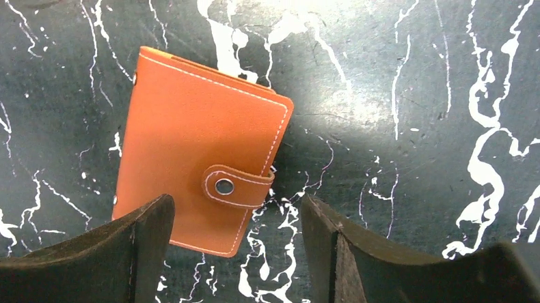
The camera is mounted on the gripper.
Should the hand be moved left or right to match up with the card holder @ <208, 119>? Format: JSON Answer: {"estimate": "left"}
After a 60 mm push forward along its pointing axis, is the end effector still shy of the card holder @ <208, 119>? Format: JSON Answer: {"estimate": false}
